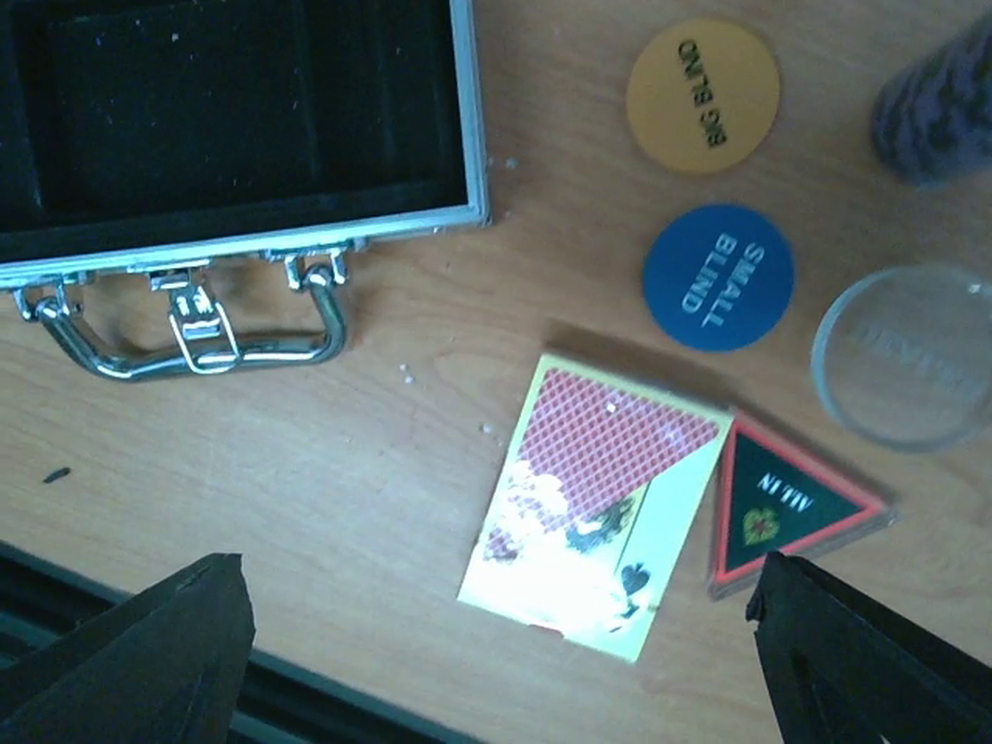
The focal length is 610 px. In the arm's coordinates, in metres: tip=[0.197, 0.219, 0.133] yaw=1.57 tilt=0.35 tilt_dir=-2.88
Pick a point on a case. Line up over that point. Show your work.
Case: pixel (183, 135)
Where the gripper would land: (536, 440)
Gap right in the image: about -0.118 m
Gap up in the image: about 0.099 m
Image right, in the arm's axes = (cos(yaw), sin(yaw)) = (cos(1.57), sin(1.57)) = (0.001, 1.000)
Image up, in the arm's axes = (-sin(yaw), cos(yaw)) = (-1.000, 0.001)
Move = gap right * image right + gap up * image up = -0.118 * (0.001, 1.000) + 0.099 * (-1.000, 0.001) = (-0.099, -0.118) m
New position = tip + move = (0.197, 0.219) + (-0.099, -0.118) = (0.098, 0.101) m
Distance to move = sqrt((-0.099)^2 + (-0.118)^2) = 0.154 m
Lined up to begin with (within 0.02 m)? 0.154 >= 0.02, so no
